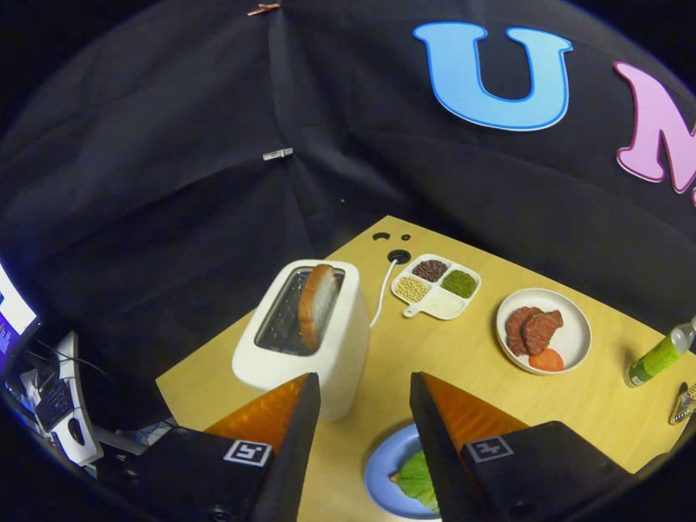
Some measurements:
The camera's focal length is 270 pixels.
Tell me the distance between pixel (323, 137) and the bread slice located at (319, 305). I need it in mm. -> approx. 741 millimeters
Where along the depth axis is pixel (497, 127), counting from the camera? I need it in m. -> approx. 0.430 meters
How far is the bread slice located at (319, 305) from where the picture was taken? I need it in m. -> approx. 0.294 meters
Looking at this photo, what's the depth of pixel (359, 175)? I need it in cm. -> approx. 83.9 centimeters
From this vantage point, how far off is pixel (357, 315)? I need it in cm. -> approx. 35.6 centimeters
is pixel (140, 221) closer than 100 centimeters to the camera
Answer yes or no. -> yes
